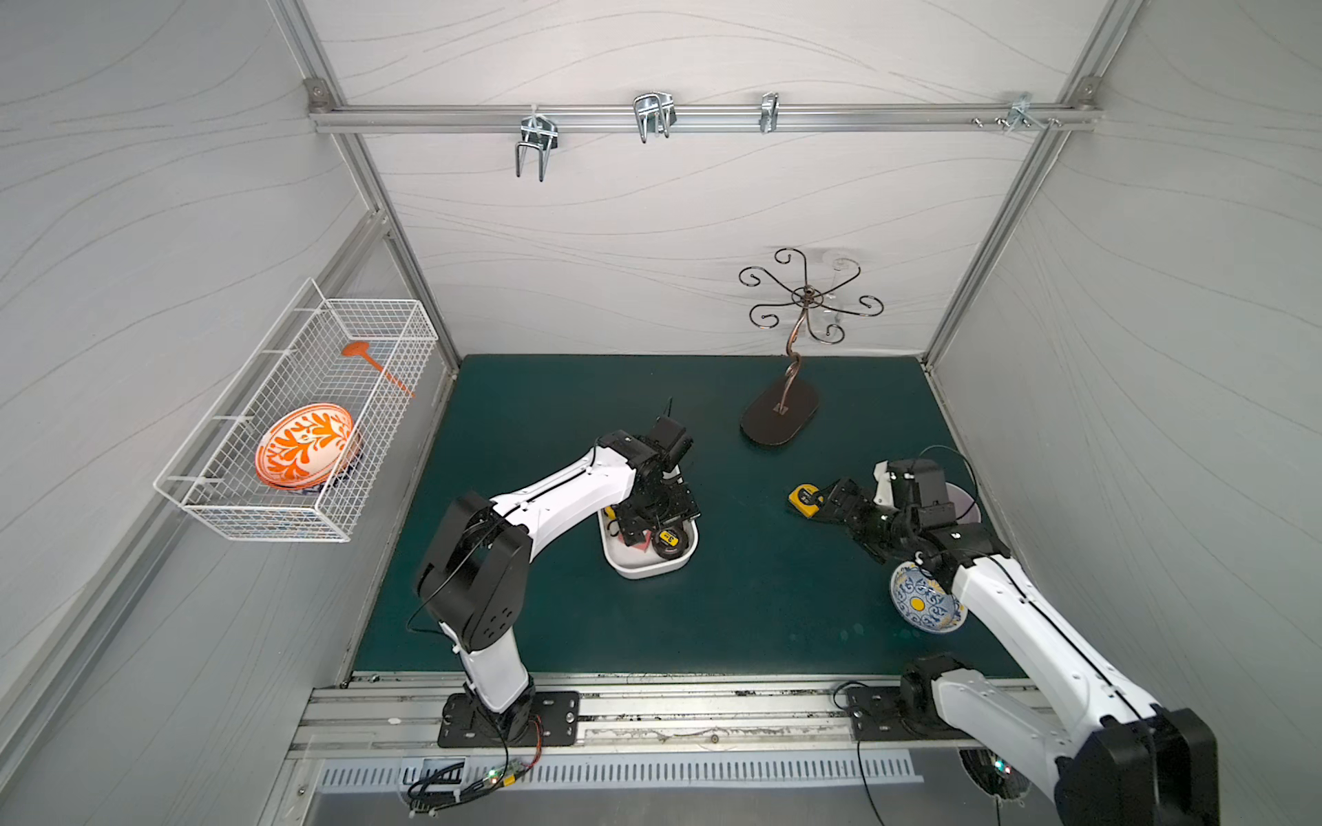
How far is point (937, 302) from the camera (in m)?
1.162
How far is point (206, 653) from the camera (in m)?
0.601
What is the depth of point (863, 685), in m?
0.748
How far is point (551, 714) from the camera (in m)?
0.746
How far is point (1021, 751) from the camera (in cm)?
51.3
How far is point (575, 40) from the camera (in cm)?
76.1
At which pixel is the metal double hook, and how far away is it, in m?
(538, 130), 0.796 m
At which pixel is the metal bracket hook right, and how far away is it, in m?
(1020, 111), 0.783 m
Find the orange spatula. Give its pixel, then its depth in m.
(353, 347), 0.796 m
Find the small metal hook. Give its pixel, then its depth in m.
(769, 113), 0.800 m
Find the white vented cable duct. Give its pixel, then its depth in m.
(582, 769), 0.708 m
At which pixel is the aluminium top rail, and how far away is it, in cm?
(525, 122), 79.7 cm
